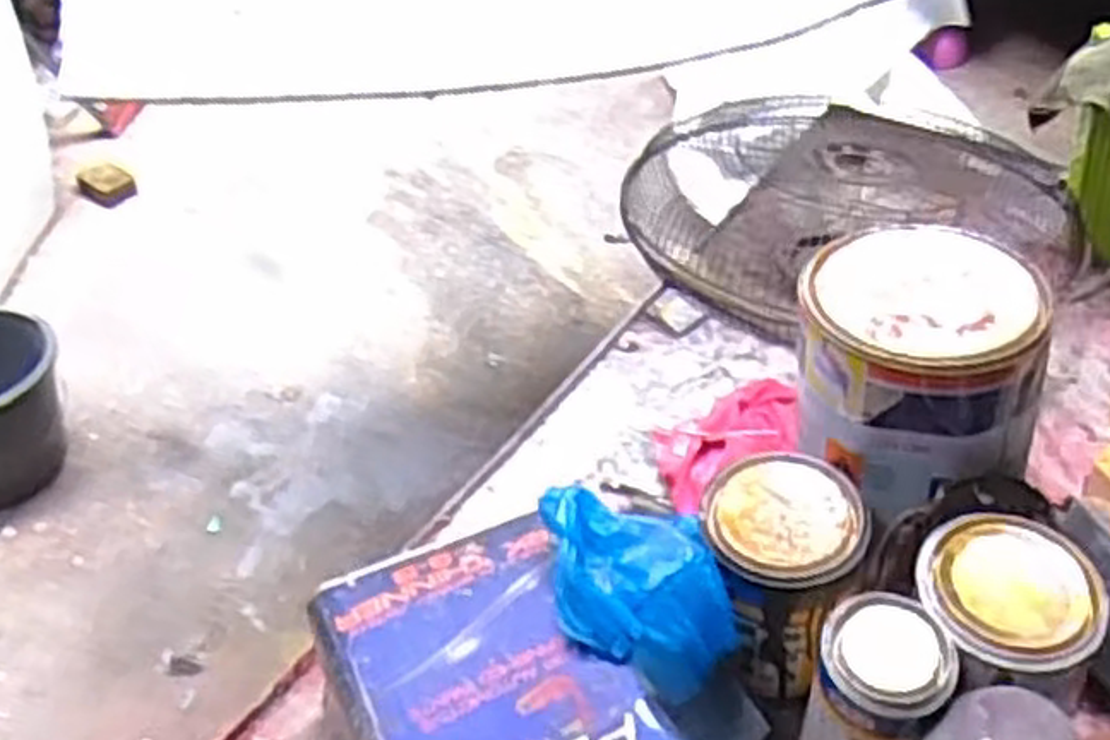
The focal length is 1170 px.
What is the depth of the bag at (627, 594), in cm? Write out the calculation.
Endpoints: (665, 513), (666, 705)
Physical size ≈ 11.0 cm
Apparent size = √((666 − 665)² + (705 − 513)²) = 192 px
Distance from the camera = focal length × physical size / apparent size = 1170 × 11.0 / 192 = 67.0 cm
